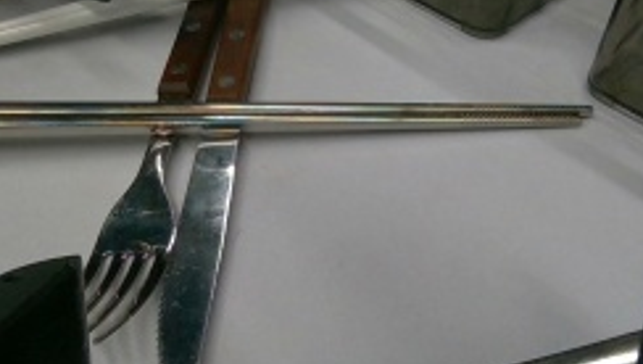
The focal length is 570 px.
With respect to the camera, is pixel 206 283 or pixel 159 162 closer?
pixel 206 283

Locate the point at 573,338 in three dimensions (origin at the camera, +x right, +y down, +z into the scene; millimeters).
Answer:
(64, 40, 144)

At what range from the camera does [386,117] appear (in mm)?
193

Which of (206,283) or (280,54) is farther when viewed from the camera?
(280,54)

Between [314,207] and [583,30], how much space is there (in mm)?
136

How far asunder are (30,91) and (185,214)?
10.0 cm

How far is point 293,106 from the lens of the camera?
7.63 inches

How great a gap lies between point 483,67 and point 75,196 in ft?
0.498

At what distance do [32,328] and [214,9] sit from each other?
0.610ft

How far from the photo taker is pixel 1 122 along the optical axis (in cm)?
19.0

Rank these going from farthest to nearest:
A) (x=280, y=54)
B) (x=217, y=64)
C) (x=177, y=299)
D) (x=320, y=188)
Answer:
(x=280, y=54)
(x=217, y=64)
(x=320, y=188)
(x=177, y=299)

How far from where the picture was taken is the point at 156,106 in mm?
194

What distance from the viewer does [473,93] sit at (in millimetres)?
209

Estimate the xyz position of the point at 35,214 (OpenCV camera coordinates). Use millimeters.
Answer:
(-91, 11, 179)

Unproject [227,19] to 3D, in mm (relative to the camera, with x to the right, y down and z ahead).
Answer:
(-37, -63, 228)

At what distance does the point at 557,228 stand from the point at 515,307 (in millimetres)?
31

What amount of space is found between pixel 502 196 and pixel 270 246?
7.2cm

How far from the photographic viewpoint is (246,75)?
0.680 feet

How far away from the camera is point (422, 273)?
159 mm

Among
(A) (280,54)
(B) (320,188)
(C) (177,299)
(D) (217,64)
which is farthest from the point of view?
(A) (280,54)

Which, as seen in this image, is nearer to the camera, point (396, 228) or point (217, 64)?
point (396, 228)

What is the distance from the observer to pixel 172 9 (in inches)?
10.08

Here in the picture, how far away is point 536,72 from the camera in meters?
0.215
